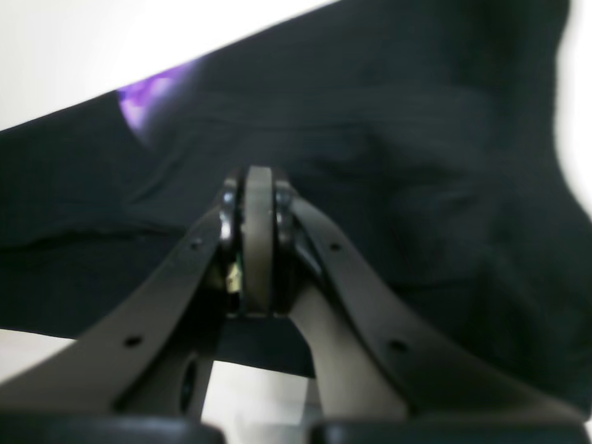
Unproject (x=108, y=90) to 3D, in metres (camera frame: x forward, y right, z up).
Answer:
(0.259, -0.152, 0.106)

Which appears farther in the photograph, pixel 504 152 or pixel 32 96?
pixel 32 96

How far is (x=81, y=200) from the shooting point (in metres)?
0.26

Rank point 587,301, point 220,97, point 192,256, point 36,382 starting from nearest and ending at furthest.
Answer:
point 36,382, point 192,256, point 587,301, point 220,97

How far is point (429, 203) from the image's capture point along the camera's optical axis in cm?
17.7

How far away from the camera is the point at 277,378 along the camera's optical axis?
7.96 inches

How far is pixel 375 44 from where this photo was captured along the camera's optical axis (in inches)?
7.63

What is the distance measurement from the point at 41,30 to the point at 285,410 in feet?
1.27

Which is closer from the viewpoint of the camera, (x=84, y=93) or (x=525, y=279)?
(x=525, y=279)

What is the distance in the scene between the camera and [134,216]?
0.24 metres

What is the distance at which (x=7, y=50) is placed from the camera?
31.3 centimetres

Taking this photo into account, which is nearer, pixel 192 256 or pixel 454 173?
pixel 192 256

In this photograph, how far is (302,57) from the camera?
8.10 inches

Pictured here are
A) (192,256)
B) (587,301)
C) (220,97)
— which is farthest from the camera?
(220,97)

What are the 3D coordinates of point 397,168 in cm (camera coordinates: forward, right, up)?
(18.2, 5.2, 2.8)

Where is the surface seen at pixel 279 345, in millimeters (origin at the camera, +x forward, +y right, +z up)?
(202, -10, -74)

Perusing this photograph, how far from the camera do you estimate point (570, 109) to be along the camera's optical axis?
162mm

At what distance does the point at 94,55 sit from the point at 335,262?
0.979 ft

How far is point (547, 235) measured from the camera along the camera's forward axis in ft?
0.53

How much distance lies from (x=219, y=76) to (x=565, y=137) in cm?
19.2

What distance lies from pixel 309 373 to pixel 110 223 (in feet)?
0.59

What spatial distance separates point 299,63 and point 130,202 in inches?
6.03

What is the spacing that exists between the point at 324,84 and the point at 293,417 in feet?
0.64
